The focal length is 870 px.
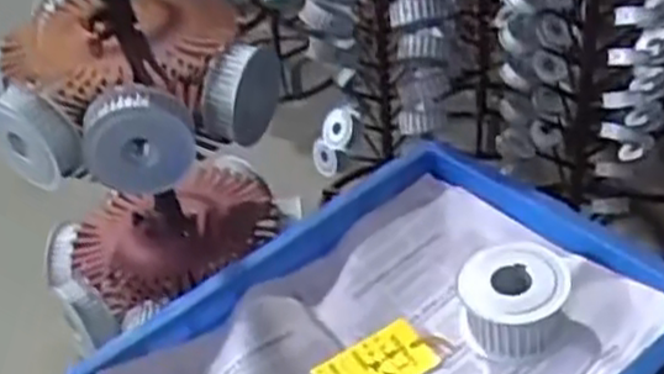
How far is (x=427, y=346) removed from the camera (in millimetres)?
684

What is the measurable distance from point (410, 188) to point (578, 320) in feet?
0.645

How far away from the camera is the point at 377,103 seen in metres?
1.049

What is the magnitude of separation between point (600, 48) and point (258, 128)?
42.1 cm

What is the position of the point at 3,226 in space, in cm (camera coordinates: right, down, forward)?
(-41.4, 5.0, 107.8)

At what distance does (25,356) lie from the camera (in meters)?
1.162

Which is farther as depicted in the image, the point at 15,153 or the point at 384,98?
the point at 384,98

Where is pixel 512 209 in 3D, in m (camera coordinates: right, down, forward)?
(0.157, 0.019, 0.756)

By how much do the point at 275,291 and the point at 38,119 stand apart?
25.0 centimetres

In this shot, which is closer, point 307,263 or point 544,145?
point 307,263

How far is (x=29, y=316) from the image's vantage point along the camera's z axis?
1.111 metres

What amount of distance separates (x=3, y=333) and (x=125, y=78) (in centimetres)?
60.4

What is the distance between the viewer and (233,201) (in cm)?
98.8

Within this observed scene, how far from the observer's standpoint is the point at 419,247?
76.3 centimetres

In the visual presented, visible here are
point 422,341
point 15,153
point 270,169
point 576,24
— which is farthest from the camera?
point 270,169

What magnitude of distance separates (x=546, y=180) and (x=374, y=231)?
44.9 cm

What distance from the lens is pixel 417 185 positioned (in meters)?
0.792

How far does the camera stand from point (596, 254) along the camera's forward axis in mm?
698

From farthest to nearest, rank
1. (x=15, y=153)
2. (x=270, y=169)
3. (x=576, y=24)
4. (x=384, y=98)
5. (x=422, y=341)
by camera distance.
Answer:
(x=270, y=169), (x=384, y=98), (x=576, y=24), (x=15, y=153), (x=422, y=341)

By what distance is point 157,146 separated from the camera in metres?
0.738

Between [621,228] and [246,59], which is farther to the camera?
[621,228]

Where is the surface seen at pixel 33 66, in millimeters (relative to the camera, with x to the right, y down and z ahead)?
(-280, -114, 806)

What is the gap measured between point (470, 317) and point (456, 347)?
2.9 cm
